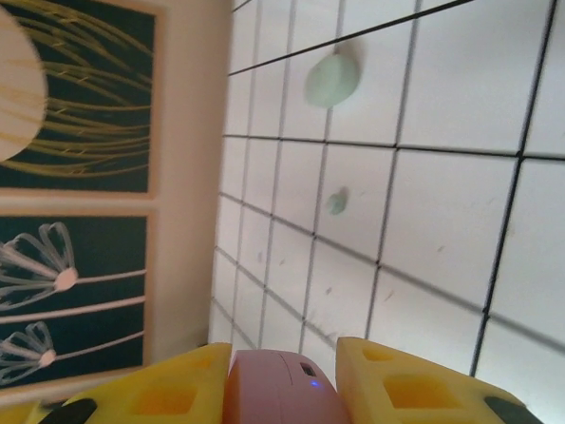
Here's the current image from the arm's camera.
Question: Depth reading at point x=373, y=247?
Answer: approx. 328 mm

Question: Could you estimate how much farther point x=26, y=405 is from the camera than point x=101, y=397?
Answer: approx. 570 mm

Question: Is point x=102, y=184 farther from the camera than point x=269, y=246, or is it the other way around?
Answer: point x=102, y=184

